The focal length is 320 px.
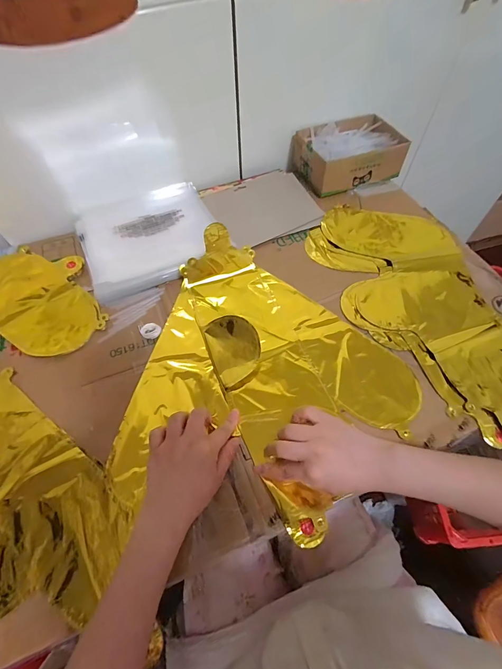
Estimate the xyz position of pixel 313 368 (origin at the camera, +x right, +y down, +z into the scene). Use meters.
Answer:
(0.085, 0.046, 0.432)

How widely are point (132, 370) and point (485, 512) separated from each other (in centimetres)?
42.8

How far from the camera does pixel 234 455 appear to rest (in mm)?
379

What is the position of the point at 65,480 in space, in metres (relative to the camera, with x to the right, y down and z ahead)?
(-0.213, 0.168, 0.363)

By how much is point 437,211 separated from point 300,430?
1312mm

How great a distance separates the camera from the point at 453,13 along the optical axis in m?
0.608

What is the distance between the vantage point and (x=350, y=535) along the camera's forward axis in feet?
1.487

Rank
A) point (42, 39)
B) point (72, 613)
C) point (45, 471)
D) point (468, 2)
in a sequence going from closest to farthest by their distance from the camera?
1. point (72, 613)
2. point (45, 471)
3. point (42, 39)
4. point (468, 2)

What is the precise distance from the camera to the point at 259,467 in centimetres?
37.2

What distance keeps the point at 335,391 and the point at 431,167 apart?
122.5cm

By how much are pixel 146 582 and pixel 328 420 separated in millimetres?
230

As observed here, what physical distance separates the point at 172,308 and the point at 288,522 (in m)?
0.324

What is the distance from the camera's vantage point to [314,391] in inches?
16.39

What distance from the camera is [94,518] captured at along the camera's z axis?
0.341m

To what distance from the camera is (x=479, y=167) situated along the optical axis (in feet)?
3.641

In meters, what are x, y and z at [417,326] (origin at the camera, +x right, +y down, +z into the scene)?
(0.241, -0.012, 0.457)

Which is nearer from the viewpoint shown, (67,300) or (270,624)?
(270,624)

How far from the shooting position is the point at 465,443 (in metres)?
0.385

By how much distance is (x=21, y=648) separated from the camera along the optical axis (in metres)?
0.293

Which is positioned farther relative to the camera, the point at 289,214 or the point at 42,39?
the point at 289,214

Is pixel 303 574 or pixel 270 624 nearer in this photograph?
pixel 270 624

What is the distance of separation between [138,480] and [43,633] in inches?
5.86

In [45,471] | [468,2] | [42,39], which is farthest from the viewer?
[468,2]
